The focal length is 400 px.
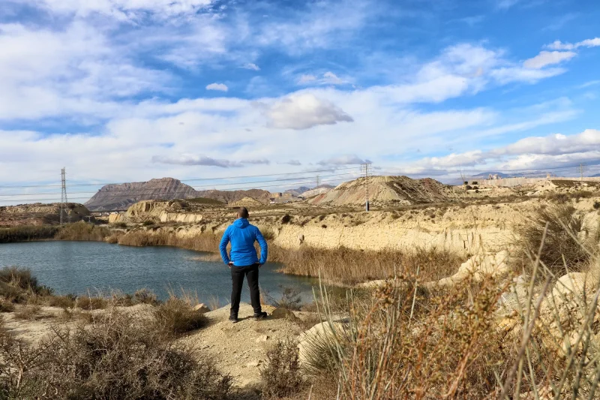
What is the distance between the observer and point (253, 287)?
7.52 m

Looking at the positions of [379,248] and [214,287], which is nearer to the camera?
[214,287]

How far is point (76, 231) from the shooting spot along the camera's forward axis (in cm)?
5291

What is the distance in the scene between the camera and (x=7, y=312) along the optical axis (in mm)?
9586

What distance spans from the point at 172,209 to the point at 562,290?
70379 mm

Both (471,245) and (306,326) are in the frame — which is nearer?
(306,326)

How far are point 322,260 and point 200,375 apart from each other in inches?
724

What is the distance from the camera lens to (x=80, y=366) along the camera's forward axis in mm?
3803

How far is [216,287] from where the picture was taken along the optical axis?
61.4 ft

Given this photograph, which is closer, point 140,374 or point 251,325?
point 140,374

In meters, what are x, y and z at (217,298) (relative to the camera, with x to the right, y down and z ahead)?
(-3.19, 3.78, 15.38)

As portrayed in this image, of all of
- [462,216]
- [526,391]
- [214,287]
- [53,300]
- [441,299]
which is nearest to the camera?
[441,299]

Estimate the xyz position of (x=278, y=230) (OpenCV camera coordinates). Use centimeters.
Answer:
(-171, 240, 3195)

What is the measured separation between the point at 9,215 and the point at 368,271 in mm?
82119

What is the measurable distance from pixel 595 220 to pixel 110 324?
13622 mm

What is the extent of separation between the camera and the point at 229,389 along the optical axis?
4496mm

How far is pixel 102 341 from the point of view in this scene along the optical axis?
4055 mm

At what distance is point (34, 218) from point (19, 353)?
83.0m

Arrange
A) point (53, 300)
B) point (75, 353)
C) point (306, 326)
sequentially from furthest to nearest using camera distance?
1. point (53, 300)
2. point (306, 326)
3. point (75, 353)

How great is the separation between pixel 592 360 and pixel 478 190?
6187 cm

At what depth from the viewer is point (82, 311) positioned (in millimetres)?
8867

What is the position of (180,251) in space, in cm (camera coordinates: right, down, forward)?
(-1058, 451, 3534)

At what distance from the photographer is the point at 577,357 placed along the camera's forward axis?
111 inches
